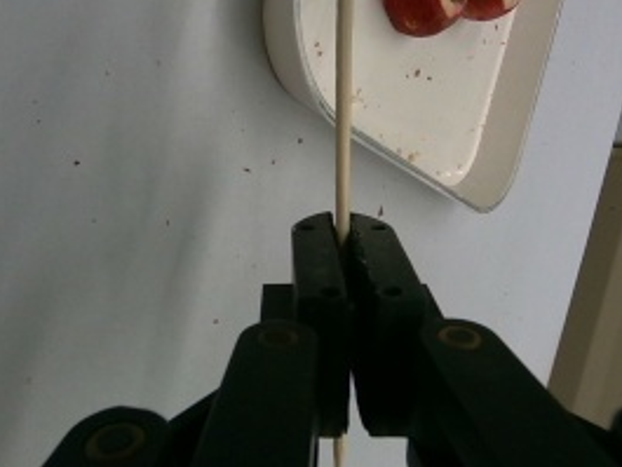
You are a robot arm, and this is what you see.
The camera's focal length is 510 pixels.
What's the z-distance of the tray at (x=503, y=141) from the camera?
That's 22.2 centimeters.
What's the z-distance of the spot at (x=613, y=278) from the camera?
That's 120.8 centimeters.
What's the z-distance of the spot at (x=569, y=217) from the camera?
That's 36.0 centimeters.
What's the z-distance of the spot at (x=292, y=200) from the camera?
That's 14.8 centimeters.
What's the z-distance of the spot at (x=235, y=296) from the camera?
That's 13.9 centimeters.
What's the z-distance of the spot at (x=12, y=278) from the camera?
That's 9.5 centimeters.
